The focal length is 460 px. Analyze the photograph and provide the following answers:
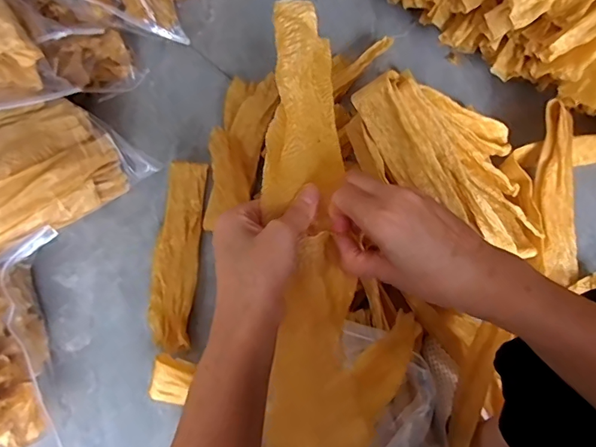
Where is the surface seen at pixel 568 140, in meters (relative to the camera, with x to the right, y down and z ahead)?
(0.484, -0.149, 0.796)

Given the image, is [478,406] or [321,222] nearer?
[321,222]

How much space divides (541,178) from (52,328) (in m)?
0.888

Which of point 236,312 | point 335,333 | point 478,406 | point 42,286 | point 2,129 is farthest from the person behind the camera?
point 42,286

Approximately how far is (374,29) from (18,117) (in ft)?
2.372

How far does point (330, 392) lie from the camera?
0.333 metres

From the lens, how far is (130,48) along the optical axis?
100.0cm

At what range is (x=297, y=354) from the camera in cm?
34.9

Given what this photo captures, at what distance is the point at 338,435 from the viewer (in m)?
0.327

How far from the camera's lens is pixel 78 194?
0.800m

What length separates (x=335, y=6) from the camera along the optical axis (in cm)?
106.0

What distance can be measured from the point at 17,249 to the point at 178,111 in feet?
1.312

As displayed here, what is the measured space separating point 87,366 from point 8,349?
11.8cm

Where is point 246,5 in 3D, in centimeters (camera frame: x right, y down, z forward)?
(-11.3, -49.2, 104.7)

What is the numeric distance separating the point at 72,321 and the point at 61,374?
0.091 metres

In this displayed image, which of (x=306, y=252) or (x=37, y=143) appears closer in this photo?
(x=306, y=252)

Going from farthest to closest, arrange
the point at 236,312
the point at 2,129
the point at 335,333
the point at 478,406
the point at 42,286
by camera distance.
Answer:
the point at 42,286 → the point at 2,129 → the point at 478,406 → the point at 335,333 → the point at 236,312

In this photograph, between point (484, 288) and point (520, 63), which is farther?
point (520, 63)

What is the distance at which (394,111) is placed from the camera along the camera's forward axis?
2.008 ft

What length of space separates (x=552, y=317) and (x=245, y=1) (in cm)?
97.9

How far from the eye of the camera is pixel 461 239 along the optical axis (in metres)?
0.306

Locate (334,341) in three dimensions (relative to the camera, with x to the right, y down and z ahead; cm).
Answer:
(2.8, 8.7, 33.7)

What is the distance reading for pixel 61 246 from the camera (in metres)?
0.870
